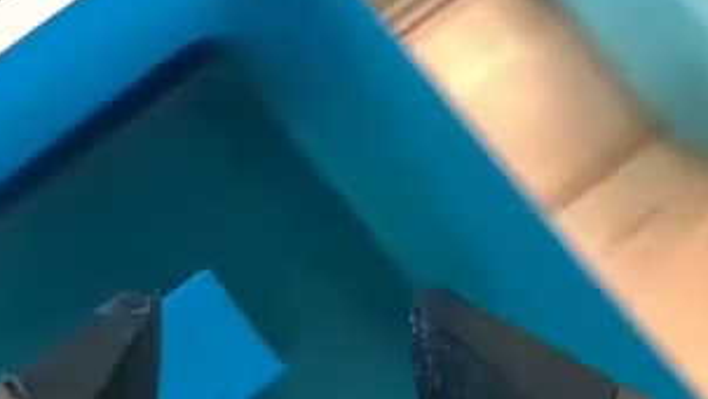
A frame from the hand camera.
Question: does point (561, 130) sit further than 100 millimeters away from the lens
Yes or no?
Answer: yes

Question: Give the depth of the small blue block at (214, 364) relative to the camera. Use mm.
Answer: about 167 millimeters

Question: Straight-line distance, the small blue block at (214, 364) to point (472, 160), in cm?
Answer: about 7.1 centimeters

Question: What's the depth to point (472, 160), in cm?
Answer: about 15.6 centimeters

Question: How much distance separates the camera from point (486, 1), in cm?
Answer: about 23.3 centimeters

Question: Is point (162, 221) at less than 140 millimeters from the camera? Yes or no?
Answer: no

